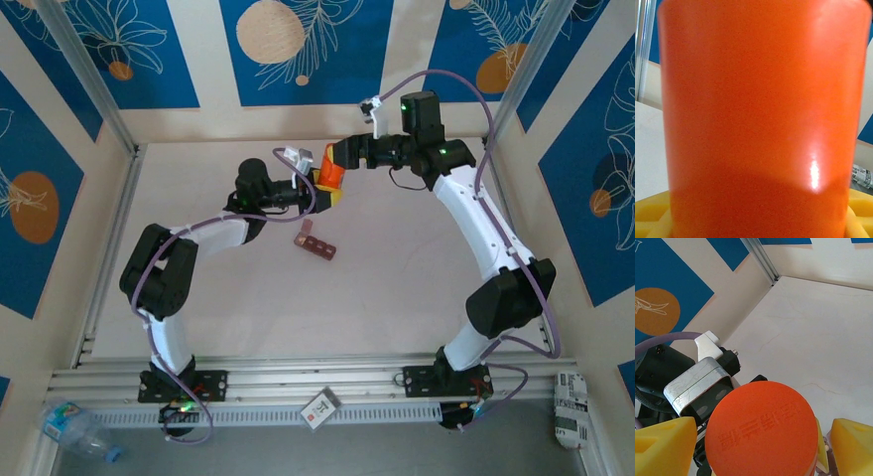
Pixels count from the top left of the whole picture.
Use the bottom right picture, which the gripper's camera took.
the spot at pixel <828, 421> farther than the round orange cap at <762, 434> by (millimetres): 318
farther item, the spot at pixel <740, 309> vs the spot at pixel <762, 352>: spot at pixel <740, 309>
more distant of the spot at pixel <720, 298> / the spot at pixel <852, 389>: spot at pixel <720, 298>
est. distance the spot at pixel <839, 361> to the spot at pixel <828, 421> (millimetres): 142
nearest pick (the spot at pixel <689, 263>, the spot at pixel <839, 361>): spot at pixel <839, 361>
